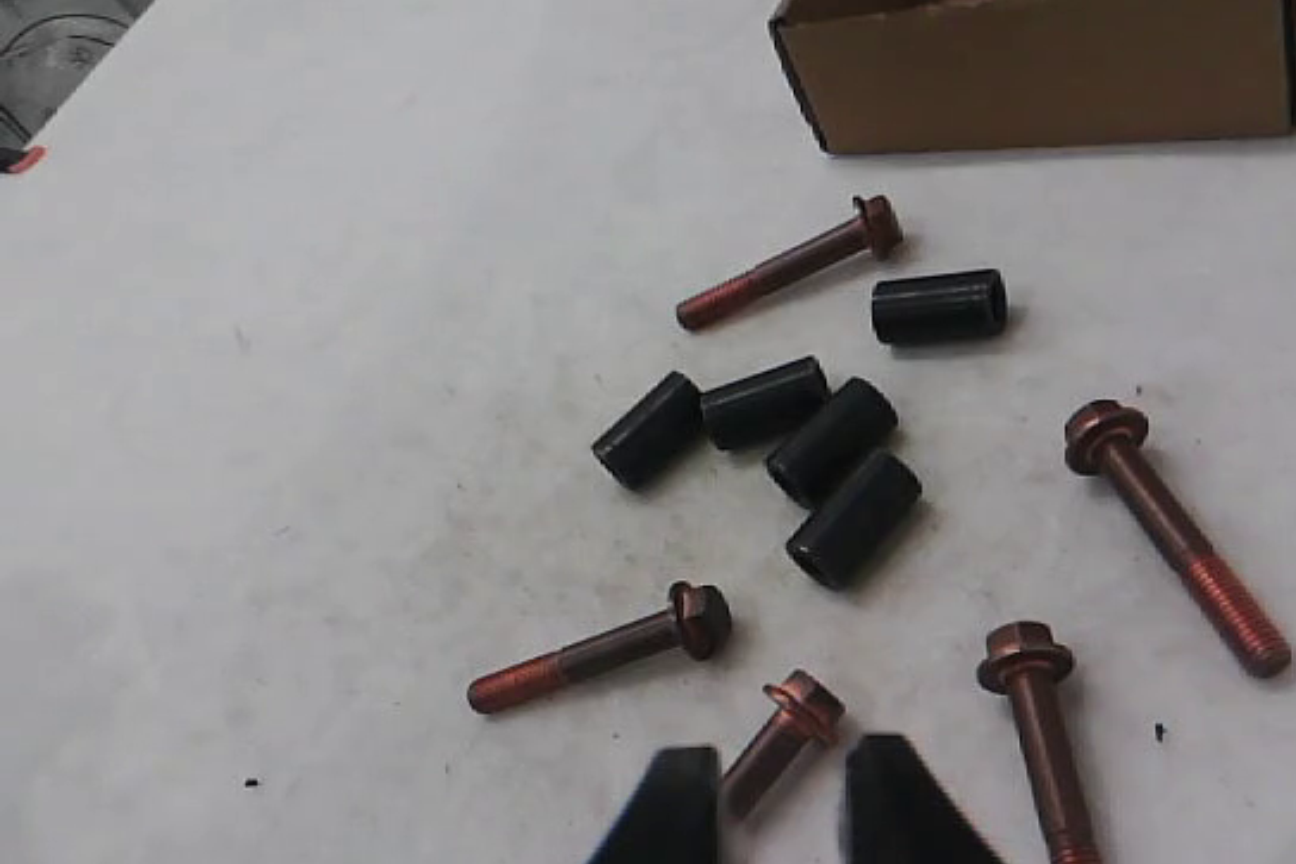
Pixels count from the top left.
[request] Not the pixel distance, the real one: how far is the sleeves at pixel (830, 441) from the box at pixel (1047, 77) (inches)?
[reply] 4.8
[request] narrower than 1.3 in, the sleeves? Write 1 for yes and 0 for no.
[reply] 1
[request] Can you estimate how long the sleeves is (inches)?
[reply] 1.4
